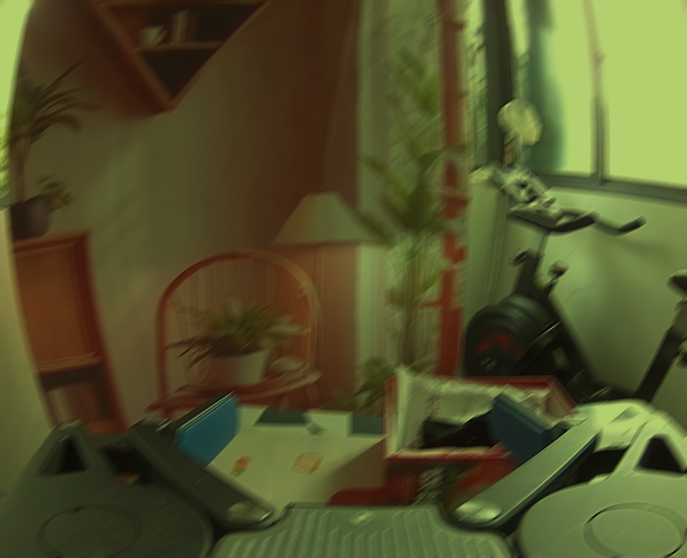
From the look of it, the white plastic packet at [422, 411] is 0.608 m from the camera.
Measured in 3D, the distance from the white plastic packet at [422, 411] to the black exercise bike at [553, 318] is 0.824 m.
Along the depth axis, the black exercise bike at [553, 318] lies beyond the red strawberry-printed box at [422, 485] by 0.734 m.
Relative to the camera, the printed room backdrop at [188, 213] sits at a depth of 0.810 m.
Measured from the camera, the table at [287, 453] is 0.648 m away.
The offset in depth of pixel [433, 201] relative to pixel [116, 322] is 0.312 m.
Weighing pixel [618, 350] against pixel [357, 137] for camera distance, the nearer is pixel [357, 137].
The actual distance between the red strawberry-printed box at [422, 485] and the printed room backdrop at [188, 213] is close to 0.707 m.
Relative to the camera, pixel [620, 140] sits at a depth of 1.228 m.
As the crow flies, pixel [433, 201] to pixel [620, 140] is 0.945 m.
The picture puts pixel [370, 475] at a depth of 0.590 m.
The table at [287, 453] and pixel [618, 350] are 1.242 m apart.
